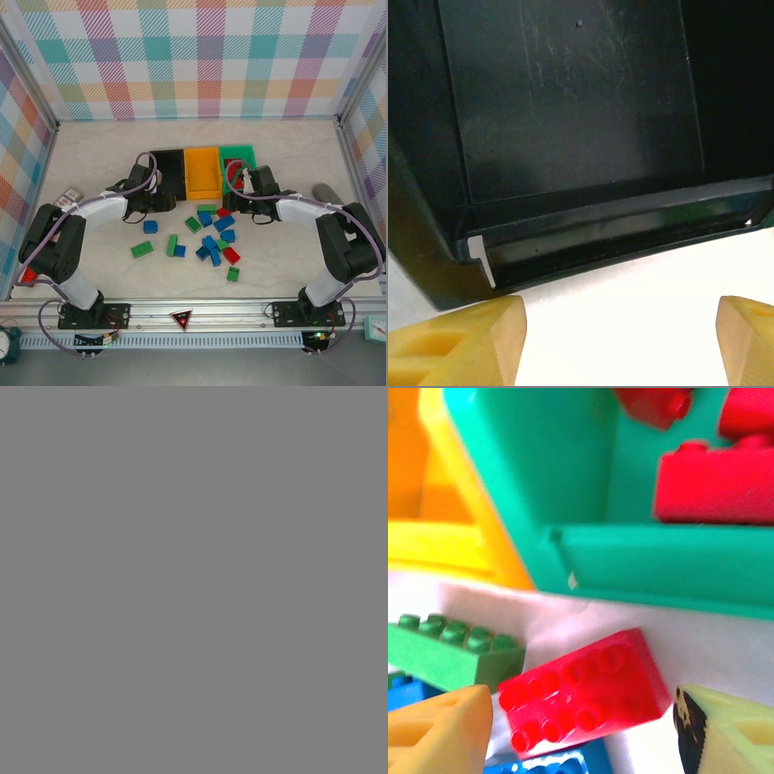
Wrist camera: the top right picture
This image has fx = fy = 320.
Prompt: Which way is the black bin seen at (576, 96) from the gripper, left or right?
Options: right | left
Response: left

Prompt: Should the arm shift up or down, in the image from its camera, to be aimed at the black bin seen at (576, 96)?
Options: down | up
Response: up

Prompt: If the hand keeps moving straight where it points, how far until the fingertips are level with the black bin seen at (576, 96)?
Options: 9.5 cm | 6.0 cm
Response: 6.0 cm

